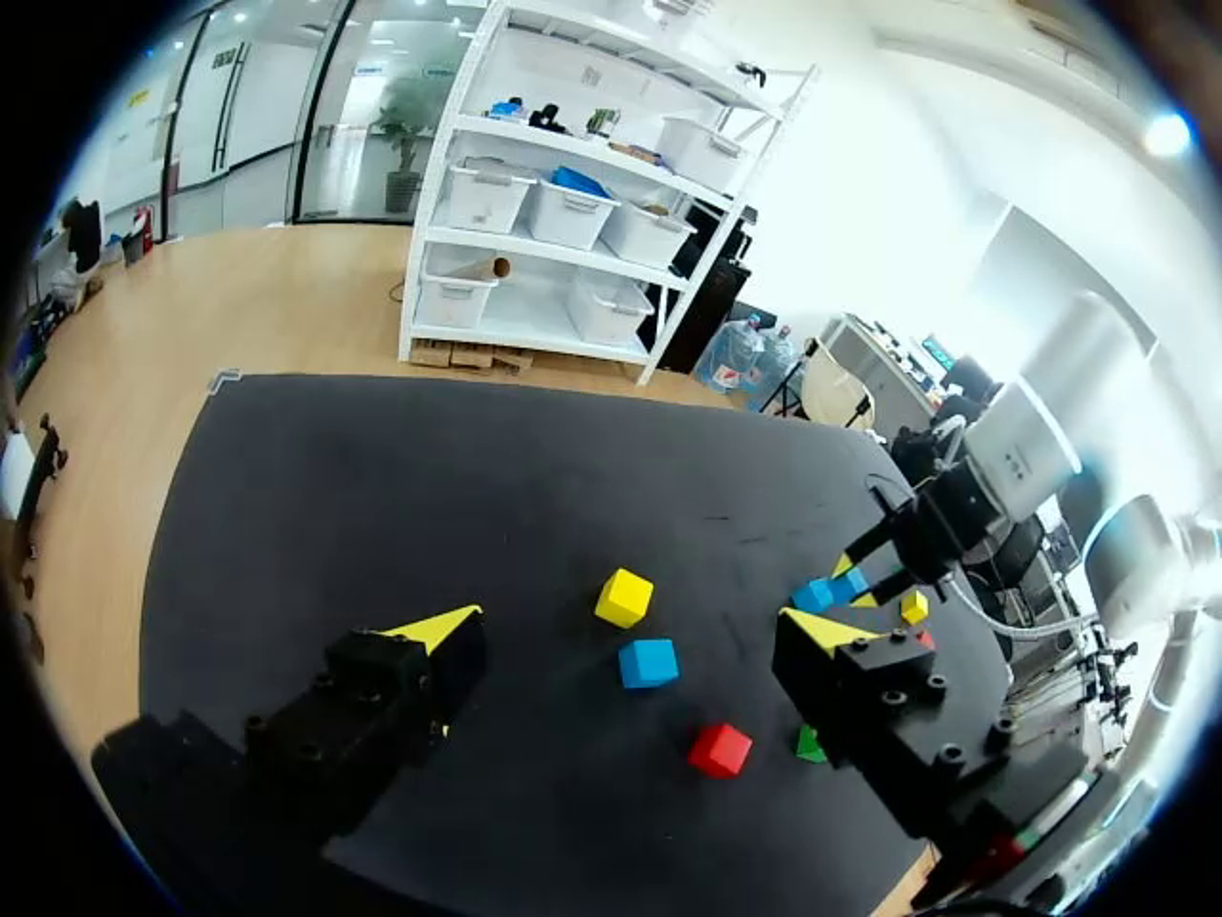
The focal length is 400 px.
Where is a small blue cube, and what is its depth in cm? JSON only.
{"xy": [646, 660], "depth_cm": 25.0}
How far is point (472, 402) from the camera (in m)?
0.38
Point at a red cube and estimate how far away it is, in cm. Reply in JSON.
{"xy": [718, 753], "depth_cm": 21.8}
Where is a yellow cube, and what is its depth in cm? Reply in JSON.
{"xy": [621, 606], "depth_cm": 27.1}
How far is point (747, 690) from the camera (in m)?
0.29
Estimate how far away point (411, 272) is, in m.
1.16
